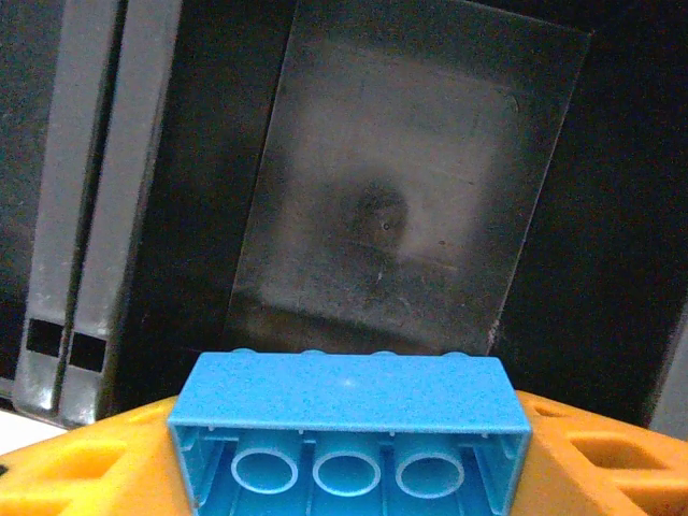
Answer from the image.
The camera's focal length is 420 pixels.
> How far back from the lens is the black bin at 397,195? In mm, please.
149 millimetres
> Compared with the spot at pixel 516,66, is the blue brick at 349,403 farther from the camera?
No
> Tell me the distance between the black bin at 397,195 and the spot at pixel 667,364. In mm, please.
92 millimetres
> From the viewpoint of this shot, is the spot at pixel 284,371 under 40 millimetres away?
No
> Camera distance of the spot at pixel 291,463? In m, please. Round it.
0.08 metres
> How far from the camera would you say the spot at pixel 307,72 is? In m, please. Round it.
0.14 metres
